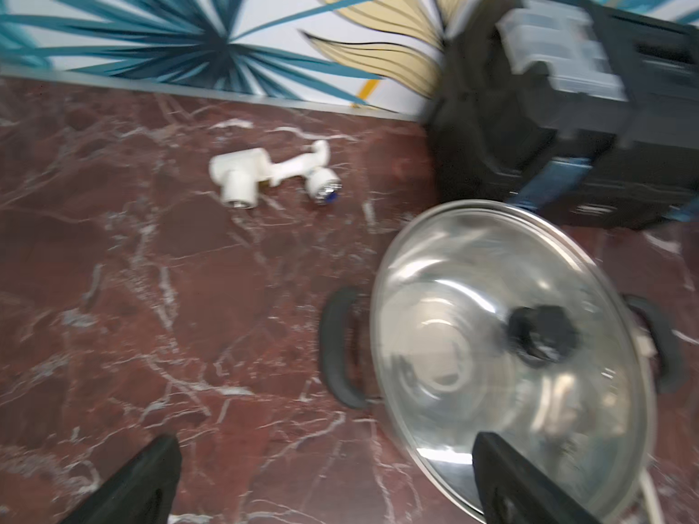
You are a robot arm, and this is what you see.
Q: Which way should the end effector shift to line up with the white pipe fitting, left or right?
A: Left
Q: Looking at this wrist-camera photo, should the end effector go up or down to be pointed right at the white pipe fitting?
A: Up
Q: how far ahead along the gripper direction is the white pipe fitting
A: Around 12.8 inches
